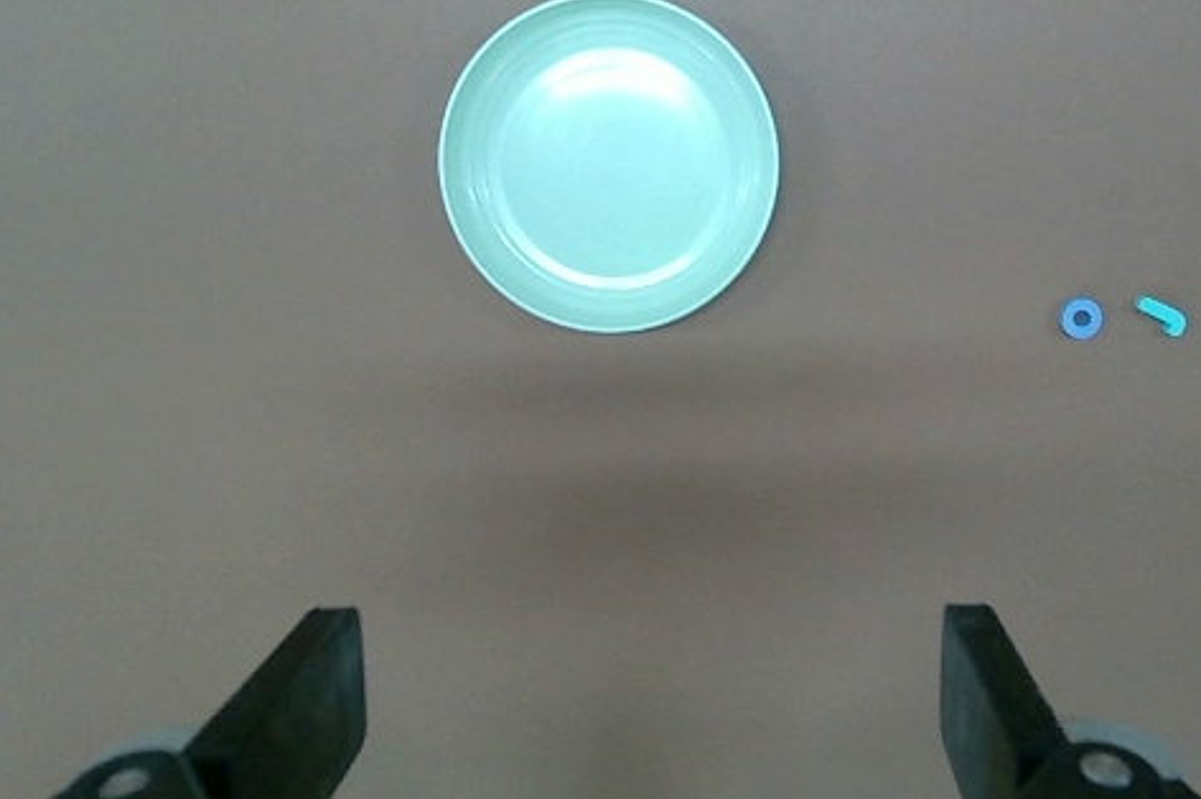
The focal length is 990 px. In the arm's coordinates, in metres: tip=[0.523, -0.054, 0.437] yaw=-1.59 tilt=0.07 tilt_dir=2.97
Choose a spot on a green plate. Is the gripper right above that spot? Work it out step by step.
Green plate: at (611, 136)
Where the gripper would land: (707, 249)
Offset right in the image ≈ -0.055 m
Offset up in the image ≈ 0.068 m
Image right, in the arm's axes = (cos(yaw), sin(yaw)) = (cos(-1.59), sin(-1.59)) = (-0.019, -1.000)
Image up, in the arm's axes = (-sin(yaw), cos(yaw)) = (1.000, -0.019)
Move = offset right × image right + offset up × image up = -0.055 × (-0.019, -1.000) + 0.068 × (1.000, -0.019) = (0.069, 0.054) m
Target = tip + move = (0.523, -0.054) + (0.069, 0.054) = (0.592, 0.000) m
Distance to move = √(0.069² + 0.054²) = 0.088 m
Lined up (within 0.02 m)? 0.088 ≥ 0.02, so no
